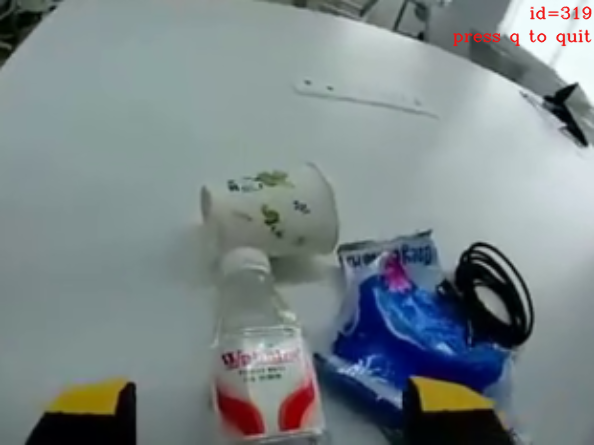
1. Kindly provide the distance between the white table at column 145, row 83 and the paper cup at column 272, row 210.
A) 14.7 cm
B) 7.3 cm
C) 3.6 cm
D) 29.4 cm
D) 29.4 cm
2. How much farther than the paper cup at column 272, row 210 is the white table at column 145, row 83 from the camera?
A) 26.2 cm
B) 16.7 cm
B) 16.7 cm
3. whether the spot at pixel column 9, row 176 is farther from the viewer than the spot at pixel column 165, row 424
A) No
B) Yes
B) Yes
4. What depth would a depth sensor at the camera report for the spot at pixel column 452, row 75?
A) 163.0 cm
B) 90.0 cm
B) 90.0 cm
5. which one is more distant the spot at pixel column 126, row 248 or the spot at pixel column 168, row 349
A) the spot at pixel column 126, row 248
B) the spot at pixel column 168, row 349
A) the spot at pixel column 126, row 248
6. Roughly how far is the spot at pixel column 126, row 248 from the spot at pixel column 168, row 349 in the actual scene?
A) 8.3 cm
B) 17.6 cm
A) 8.3 cm
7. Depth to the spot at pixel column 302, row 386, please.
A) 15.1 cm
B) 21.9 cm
A) 15.1 cm
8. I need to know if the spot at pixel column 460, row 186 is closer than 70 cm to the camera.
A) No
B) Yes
B) Yes
